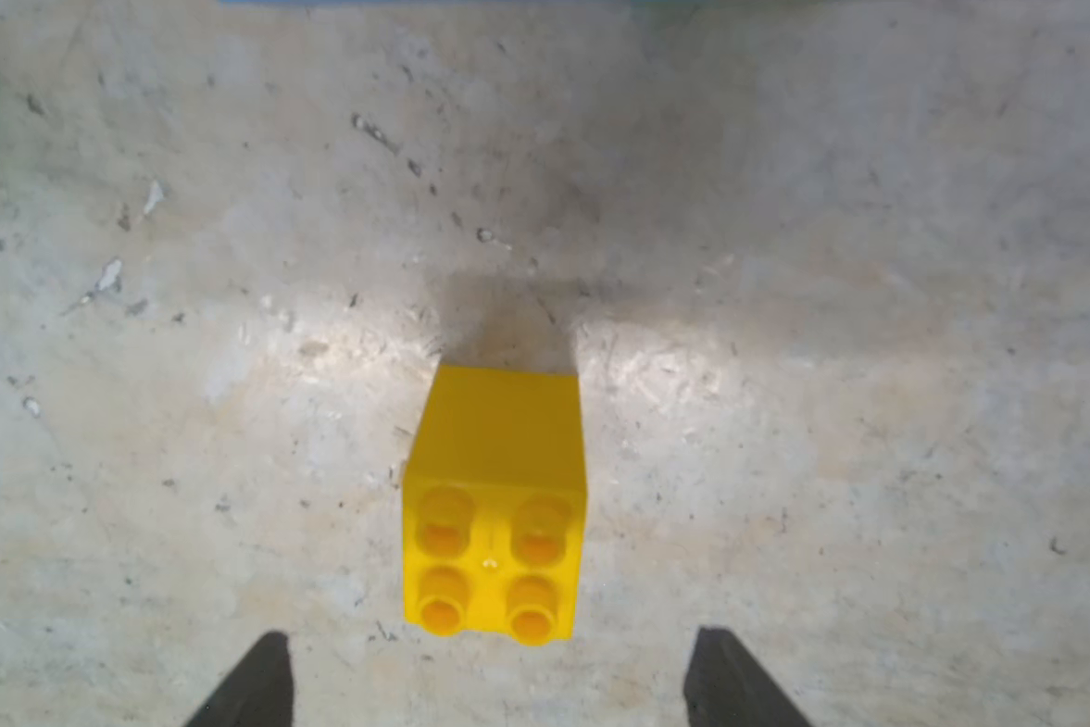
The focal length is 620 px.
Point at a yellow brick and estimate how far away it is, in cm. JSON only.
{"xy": [496, 468], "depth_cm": 11.2}
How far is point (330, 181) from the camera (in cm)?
13.1
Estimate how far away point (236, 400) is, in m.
0.15
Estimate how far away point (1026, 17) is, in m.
0.11
